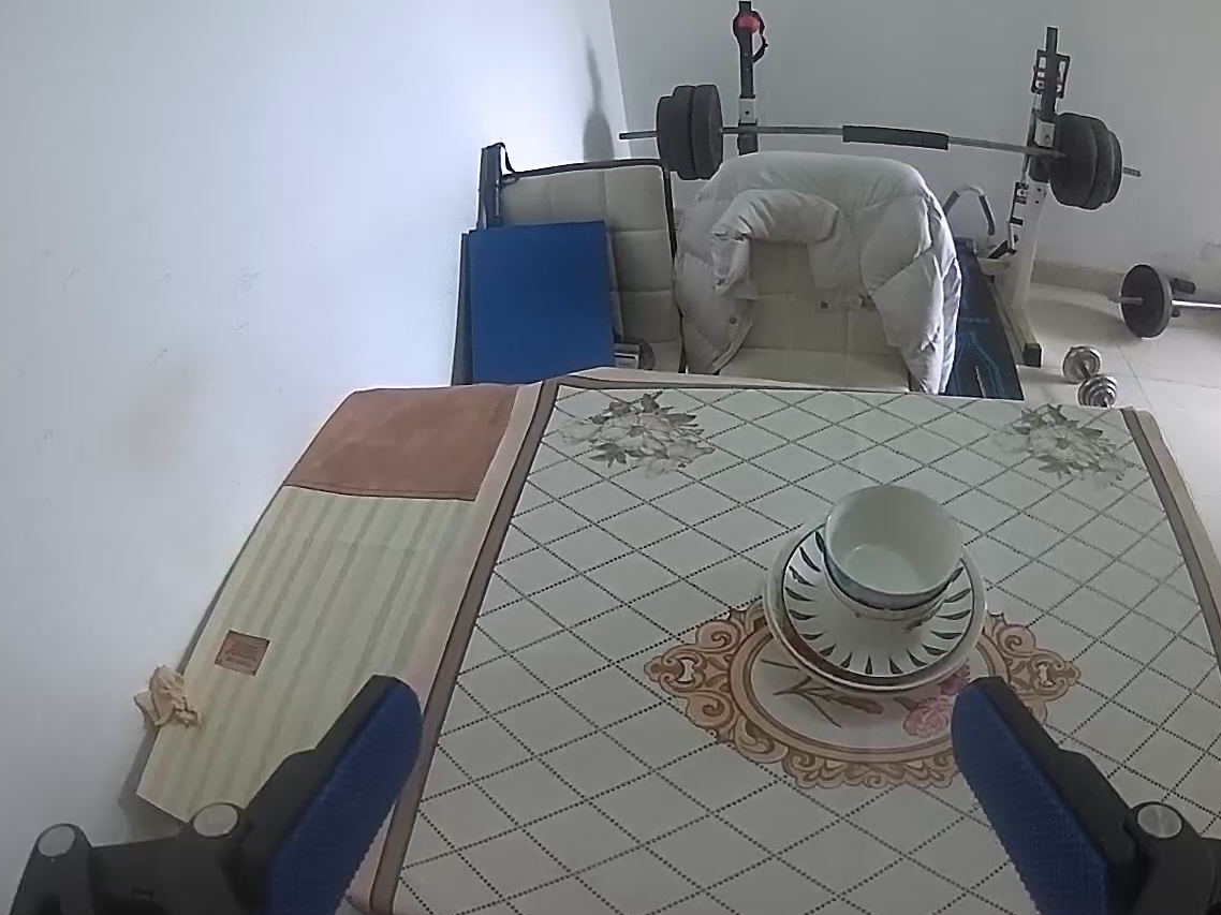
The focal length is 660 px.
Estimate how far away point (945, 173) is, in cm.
199.0
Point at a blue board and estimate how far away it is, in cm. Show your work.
Pixel: (538, 284)
Opposite edges: (468, 307), (611, 298)
Apparent size = sqrt((611 - 468)**2 + (307 - 298)**2) = 143 px
Real size ~ 28.4 cm
Depth = focal length * real size / apparent size = 660 * 28.4 / 143 = 131.1 cm
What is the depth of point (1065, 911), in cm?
6.9
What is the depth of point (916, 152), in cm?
196.2
